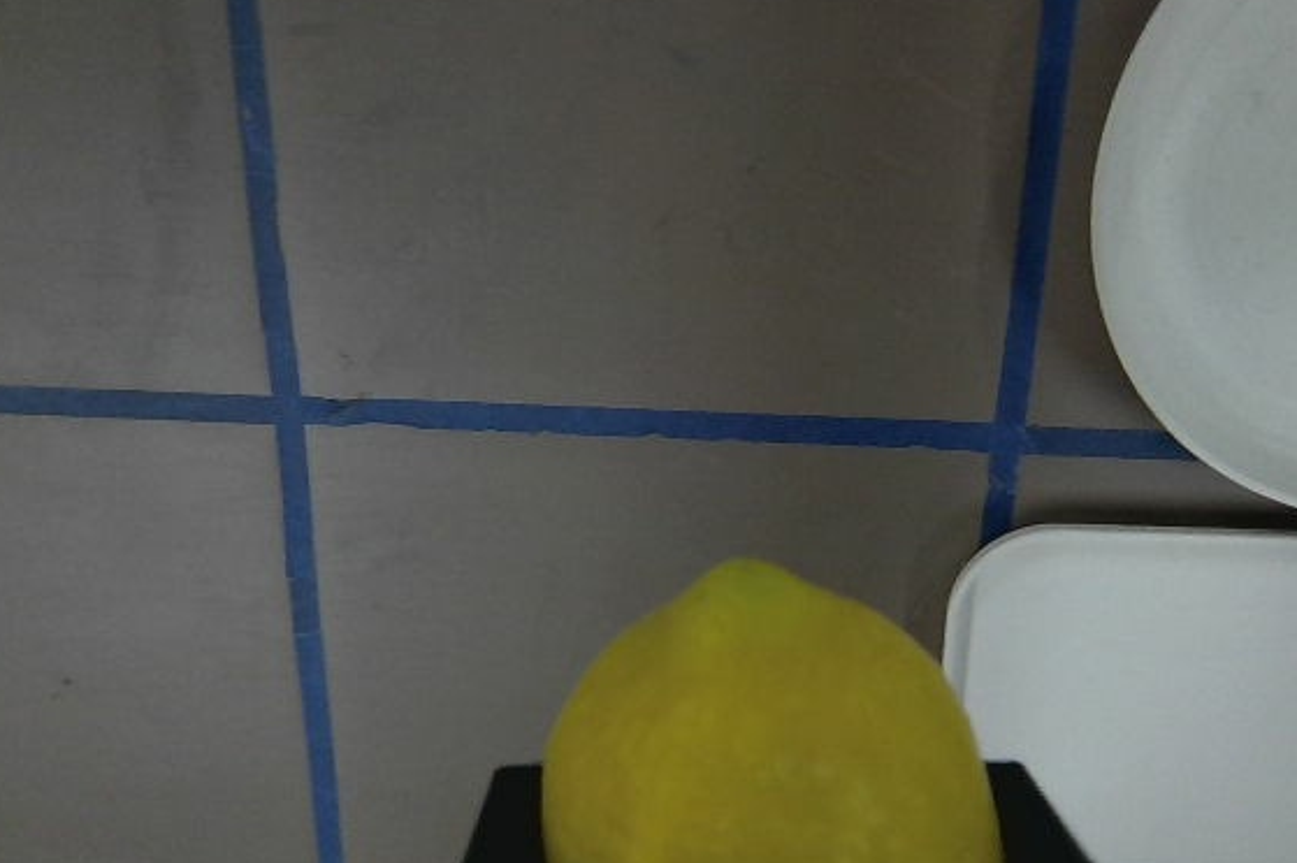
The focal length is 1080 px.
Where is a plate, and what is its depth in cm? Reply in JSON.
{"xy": [1254, 202], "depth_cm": 31.8}
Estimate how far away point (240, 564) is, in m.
0.375
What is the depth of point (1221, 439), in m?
0.326
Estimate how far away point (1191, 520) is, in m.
0.355
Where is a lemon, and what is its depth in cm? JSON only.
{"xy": [769, 801], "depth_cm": 12.3}
